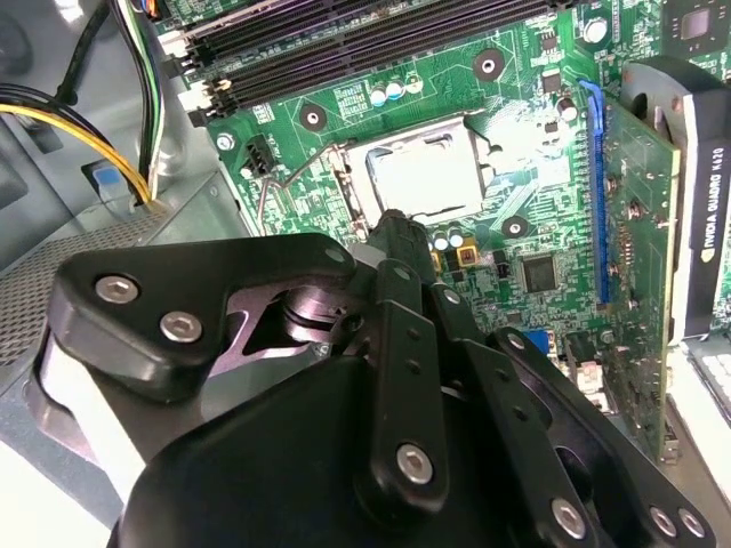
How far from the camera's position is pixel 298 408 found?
0.238 feet

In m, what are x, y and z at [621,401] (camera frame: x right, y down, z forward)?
(0.125, 0.063, 0.218)

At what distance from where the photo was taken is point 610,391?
0.761 ft

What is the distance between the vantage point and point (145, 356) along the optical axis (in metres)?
0.067

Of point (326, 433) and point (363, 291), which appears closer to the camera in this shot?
point (326, 433)

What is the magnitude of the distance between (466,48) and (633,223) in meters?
0.090

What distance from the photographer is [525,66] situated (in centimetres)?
17.5

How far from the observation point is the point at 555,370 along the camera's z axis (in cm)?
11.4

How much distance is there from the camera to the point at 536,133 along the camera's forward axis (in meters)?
0.189

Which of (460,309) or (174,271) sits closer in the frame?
(174,271)

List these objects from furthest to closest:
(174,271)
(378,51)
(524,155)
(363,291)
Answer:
(524,155)
(378,51)
(363,291)
(174,271)

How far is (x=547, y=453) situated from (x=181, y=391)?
6.3 centimetres

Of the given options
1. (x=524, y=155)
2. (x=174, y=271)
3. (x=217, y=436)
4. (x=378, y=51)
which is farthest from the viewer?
(x=524, y=155)

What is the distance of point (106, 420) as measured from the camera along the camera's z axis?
6.9 centimetres

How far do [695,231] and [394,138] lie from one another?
0.114 metres

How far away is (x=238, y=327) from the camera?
97 millimetres

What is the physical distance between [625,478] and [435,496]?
0.048m

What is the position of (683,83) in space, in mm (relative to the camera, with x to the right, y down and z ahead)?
(85, -50, 119)

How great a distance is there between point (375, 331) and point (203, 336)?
3.5 centimetres

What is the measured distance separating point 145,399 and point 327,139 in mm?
154

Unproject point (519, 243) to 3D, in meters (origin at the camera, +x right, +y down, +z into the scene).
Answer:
(0.076, -0.013, 0.221)

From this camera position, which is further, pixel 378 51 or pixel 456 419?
pixel 378 51

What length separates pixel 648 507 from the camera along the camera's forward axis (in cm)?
8.0
